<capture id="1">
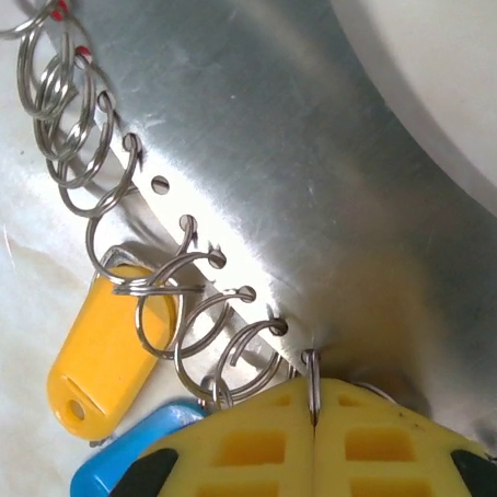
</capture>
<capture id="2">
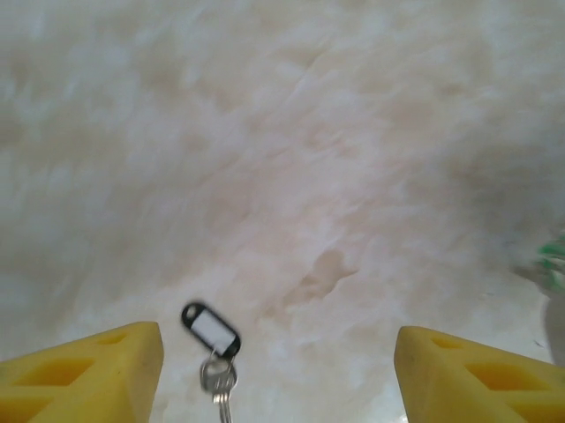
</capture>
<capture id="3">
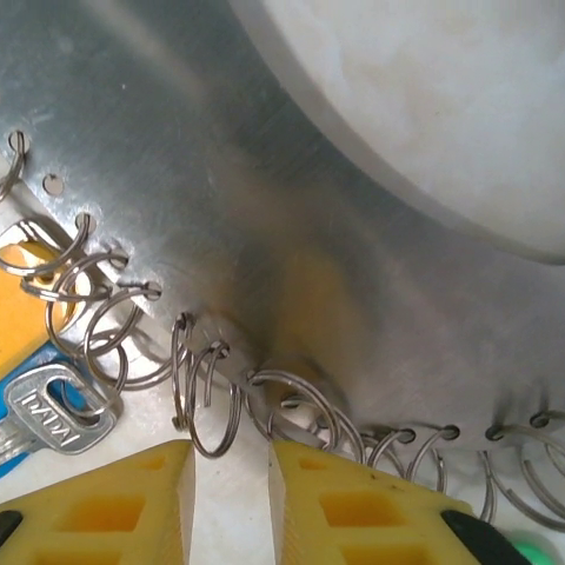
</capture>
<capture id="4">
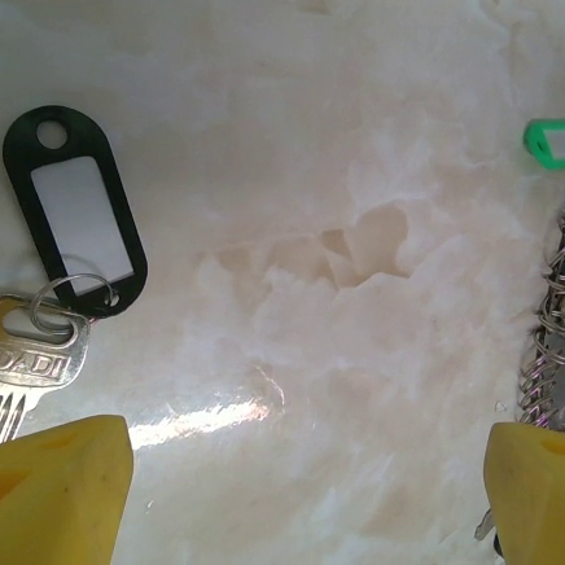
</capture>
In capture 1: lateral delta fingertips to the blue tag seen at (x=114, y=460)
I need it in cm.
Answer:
5.0 left
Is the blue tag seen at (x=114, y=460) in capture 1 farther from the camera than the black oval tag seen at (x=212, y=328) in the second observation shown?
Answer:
no
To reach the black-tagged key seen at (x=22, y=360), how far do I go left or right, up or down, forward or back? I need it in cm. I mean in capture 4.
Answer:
6.5 left, then 0.1 up, then 2.3 forward
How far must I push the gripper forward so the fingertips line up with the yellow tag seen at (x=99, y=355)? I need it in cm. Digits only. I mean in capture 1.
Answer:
0.9
